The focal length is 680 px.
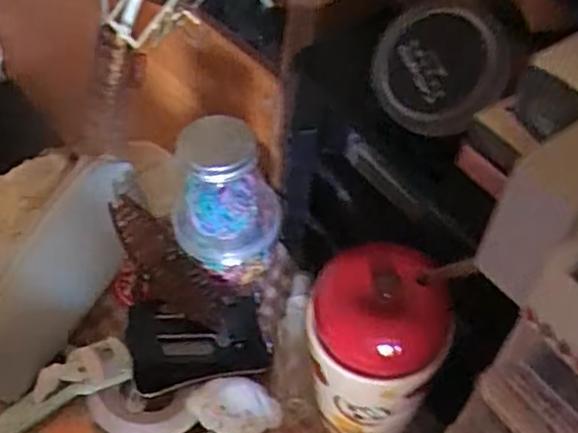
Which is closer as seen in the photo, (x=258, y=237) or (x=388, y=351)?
(x=388, y=351)

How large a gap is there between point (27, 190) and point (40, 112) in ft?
0.684

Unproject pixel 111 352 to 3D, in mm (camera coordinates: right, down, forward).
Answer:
(-133, 102, 504)

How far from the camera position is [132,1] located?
49.6 centimetres

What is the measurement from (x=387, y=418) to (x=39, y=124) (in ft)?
3.006

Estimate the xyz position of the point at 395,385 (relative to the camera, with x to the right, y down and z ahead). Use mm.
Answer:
(58, 92, 372)

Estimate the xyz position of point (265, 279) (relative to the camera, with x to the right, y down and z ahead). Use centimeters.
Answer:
(-1.9, 5.2, 55.8)

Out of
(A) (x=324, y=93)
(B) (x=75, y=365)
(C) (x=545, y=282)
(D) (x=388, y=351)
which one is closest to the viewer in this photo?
(C) (x=545, y=282)

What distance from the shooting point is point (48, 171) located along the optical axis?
1006 millimetres

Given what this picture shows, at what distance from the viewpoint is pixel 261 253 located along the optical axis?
528 mm

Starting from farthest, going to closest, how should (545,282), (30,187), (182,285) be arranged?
1. (30,187)
2. (182,285)
3. (545,282)

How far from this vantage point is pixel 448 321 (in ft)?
1.221

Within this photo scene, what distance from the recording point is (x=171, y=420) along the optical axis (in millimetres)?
466

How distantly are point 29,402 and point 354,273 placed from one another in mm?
258

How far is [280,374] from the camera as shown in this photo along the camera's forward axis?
0.490 metres

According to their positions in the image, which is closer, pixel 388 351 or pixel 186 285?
pixel 388 351

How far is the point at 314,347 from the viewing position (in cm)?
38.8

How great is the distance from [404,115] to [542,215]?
0.095 metres

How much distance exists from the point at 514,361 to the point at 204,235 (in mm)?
259

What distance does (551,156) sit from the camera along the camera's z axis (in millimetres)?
296

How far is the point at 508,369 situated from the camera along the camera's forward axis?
0.334 meters

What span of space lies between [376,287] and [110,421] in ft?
0.742

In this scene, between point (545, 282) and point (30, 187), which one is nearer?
point (545, 282)
